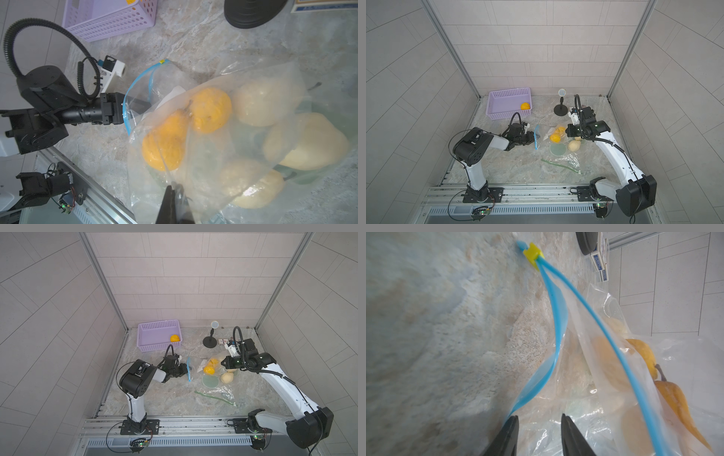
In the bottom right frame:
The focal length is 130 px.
The camera sees the point at (490, 352) at a depth of 8 centimeters.
The point at (678, 279) lies at roughly 47 centimeters from the camera.
Measured point to point, the point at (490, 352) and the point at (508, 411) are 4 centimeters apart.
Seen from the camera, the point at (478, 256) lies at a depth of 7 centimeters.
The distance between the lens and the point at (520, 339) is 10 centimeters.
Of the point at (440, 390) and the point at (508, 411), the camera is farther from the point at (508, 411).
The camera is separated from the point at (561, 423) by 9 centimeters.
